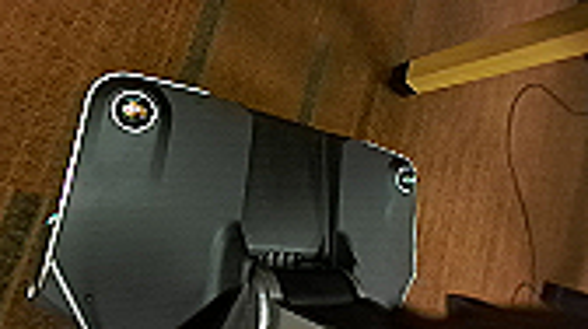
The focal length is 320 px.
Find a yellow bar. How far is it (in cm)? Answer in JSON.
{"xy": [547, 40], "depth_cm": 72.0}
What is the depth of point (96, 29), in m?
0.635
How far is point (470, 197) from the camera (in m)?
1.353
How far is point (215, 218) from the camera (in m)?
0.462
